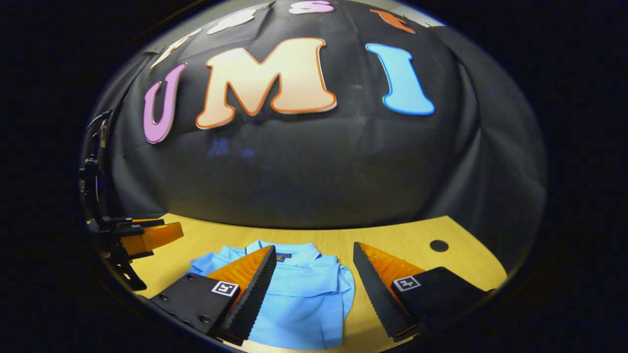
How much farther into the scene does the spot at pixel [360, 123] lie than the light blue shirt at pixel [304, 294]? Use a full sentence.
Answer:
In this image, the spot at pixel [360, 123] is behind the light blue shirt at pixel [304, 294] by roughly 13.2 cm.
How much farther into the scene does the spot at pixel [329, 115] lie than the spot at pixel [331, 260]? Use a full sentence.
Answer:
In this image, the spot at pixel [329, 115] is behind the spot at pixel [331, 260] by roughly 5.1 cm.
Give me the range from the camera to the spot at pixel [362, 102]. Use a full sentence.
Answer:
Seen from the camera, the spot at pixel [362, 102] lies at a depth of 31.4 cm.
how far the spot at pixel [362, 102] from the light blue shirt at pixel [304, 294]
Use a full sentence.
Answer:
In the real scene, the spot at pixel [362, 102] and the light blue shirt at pixel [304, 294] are separated by 45.7 cm, point to point.
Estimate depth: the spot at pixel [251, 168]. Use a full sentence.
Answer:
The range from the camera to the spot at pixel [251, 168] is 34.5 cm.
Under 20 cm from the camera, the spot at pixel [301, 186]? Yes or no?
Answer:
no
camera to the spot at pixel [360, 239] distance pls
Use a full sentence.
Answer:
The camera's distance to the spot at pixel [360, 239] comes out to 35.1 cm.
